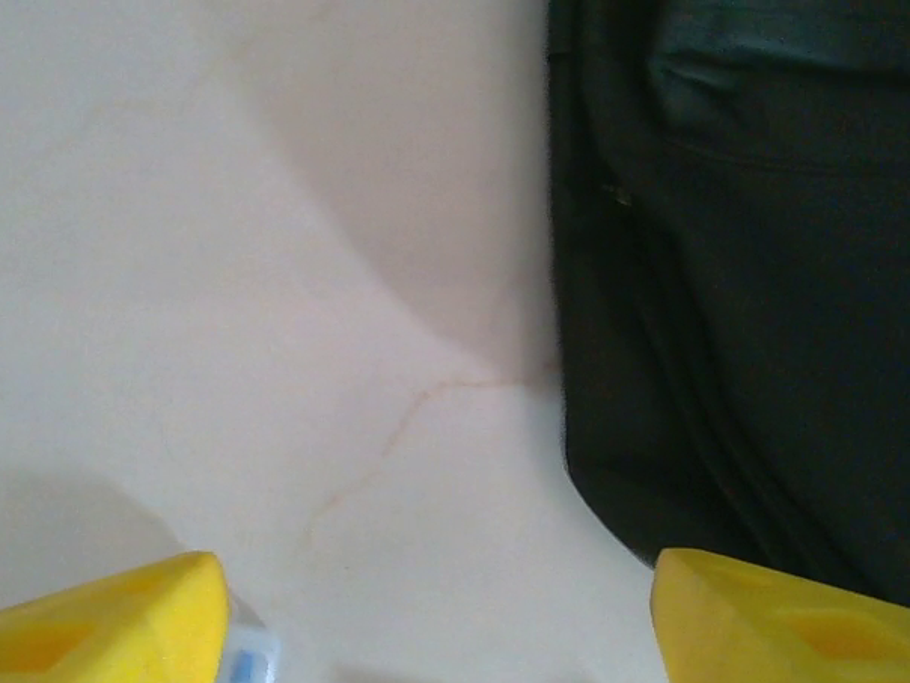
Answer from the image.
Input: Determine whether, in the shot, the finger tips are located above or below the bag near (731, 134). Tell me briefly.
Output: In the shot, the finger tips are below the bag near (731, 134).
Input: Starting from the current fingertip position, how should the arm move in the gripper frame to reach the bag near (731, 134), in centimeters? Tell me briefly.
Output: You'd move 9.4 cm to the right, 5.6 cm up and 13.1 cm forward.
